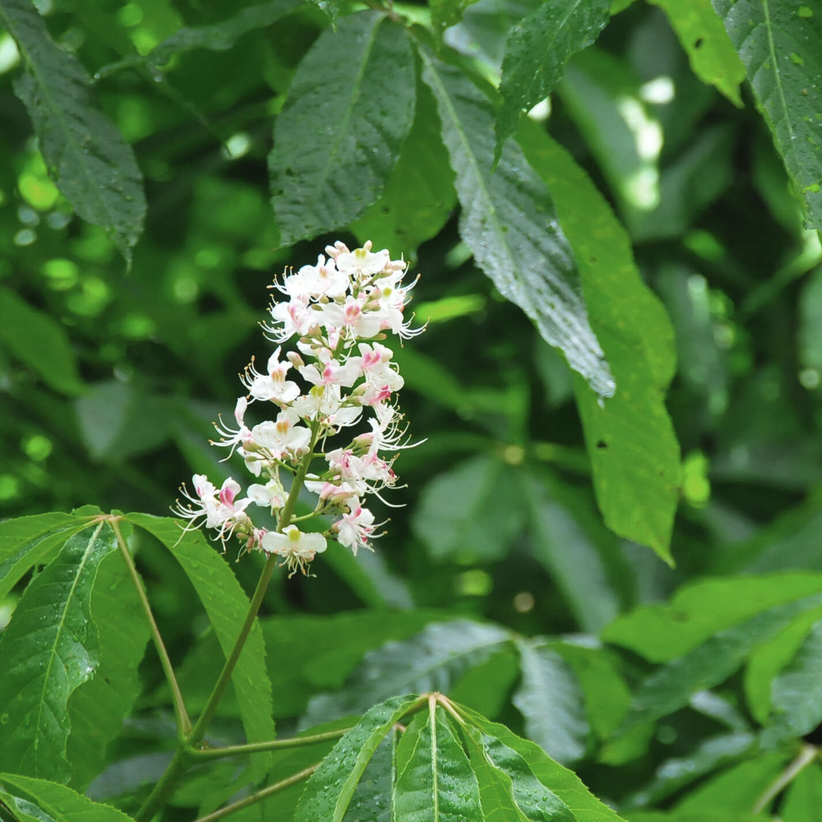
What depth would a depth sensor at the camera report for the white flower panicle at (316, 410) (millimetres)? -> 633 mm
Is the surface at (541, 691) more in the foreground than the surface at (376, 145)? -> no
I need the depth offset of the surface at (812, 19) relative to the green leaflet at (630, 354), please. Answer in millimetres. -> -110 mm
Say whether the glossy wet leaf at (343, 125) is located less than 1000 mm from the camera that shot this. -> yes
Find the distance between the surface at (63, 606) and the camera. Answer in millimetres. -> 669 mm
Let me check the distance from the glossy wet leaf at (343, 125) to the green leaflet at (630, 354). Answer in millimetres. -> 165 mm
